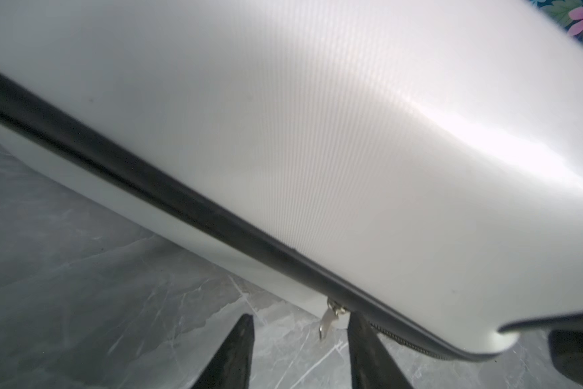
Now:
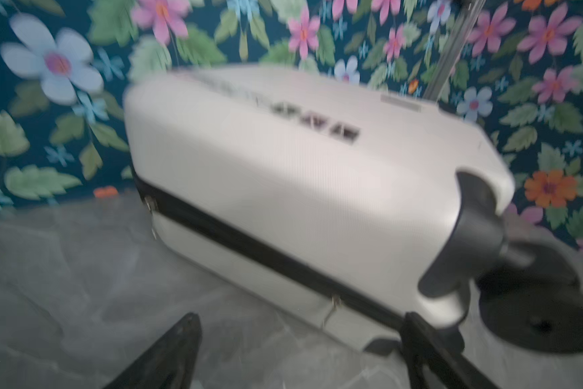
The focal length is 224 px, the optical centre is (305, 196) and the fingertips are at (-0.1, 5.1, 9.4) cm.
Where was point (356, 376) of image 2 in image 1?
[329, 351]
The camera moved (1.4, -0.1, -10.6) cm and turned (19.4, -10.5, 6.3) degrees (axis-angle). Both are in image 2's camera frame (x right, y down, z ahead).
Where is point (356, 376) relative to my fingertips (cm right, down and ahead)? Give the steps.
Match in image 1: (329, 351)
Lens distortion: small
Corrected for the turn = (329, 351) rotated by (-19.4, 10.5, -6.3) degrees = (423, 513)
Shift in y = 513 - 376 = 137 px
Pixels from centre = 513 - 196 = 317 px
Depth = (focal length × move down - pixels from centre × move ahead) / shift = (224 × (-0.1) - 317 × (-10.6)) / 137 = (-22.4 - (-3360.2)) / 137 = 3337.8 / 137 = 24.4 cm
Right of the camera ≈ 5.6 cm
Down from the camera ≈ 18.3 cm
Offset = (right, down, depth) - fingertips = (5.6, 18.3, 24.4) - (-0.1, 5.1, 9.4) = (5.7, 13.2, 15.0) cm
Between the fingers? no
